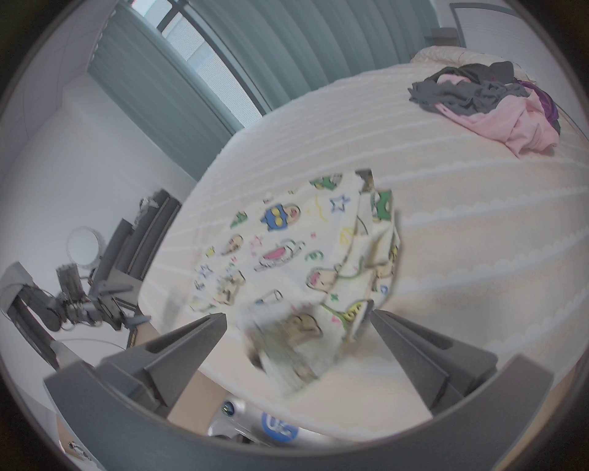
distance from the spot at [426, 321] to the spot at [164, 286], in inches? 23.9 inches
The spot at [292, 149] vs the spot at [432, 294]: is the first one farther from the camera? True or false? true
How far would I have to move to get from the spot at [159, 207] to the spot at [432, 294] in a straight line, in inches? 99.1 inches
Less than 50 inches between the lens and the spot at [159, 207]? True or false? false
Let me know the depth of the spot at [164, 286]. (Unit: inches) 15.7 inches
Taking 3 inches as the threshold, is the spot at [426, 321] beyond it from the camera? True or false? true
